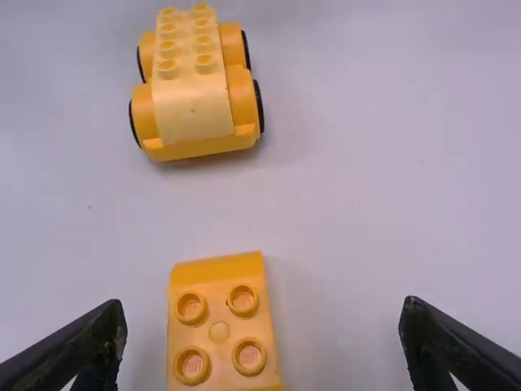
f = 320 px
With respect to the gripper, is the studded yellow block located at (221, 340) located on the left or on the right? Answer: left
